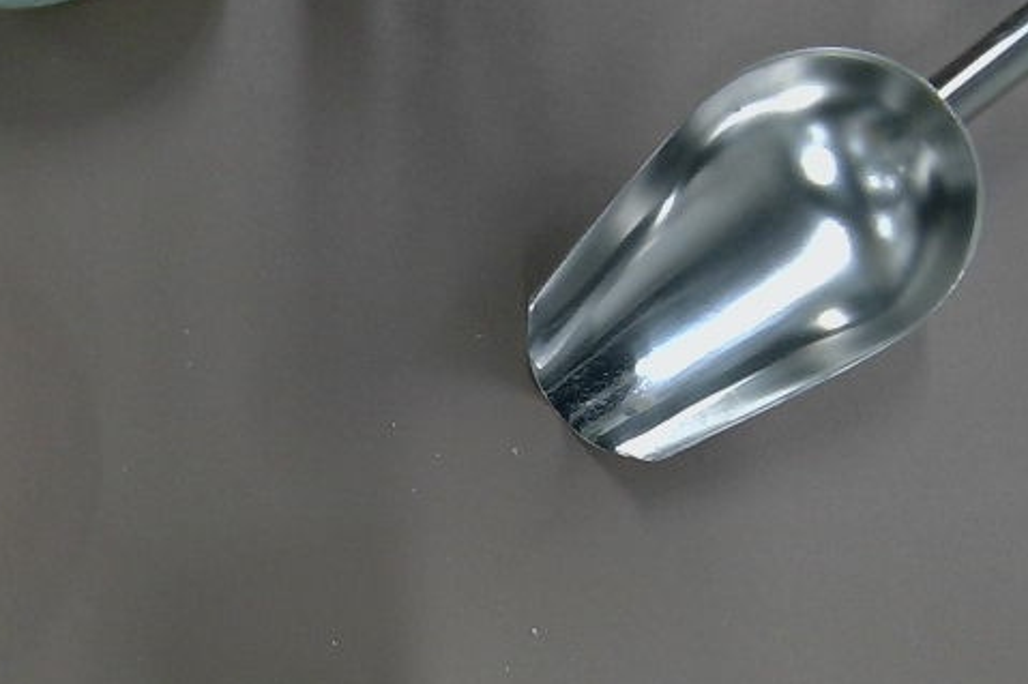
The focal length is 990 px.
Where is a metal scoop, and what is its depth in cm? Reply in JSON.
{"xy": [756, 286], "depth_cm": 31.9}
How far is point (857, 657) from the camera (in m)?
0.336
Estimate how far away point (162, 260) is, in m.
0.361
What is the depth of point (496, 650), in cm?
34.4
